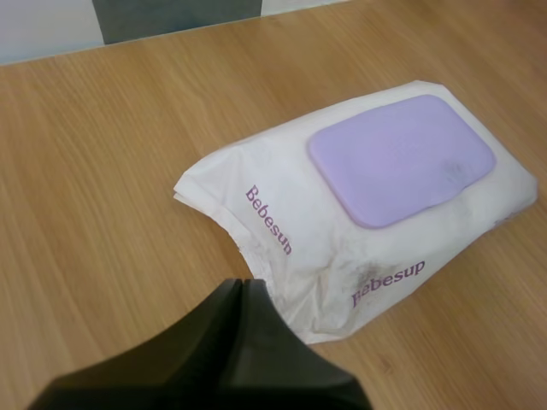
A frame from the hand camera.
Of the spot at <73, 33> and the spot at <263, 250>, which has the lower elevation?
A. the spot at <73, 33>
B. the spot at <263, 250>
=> A.
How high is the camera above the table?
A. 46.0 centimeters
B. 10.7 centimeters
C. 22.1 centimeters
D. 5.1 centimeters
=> C.
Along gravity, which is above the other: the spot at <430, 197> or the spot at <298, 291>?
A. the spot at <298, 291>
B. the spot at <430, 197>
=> B.
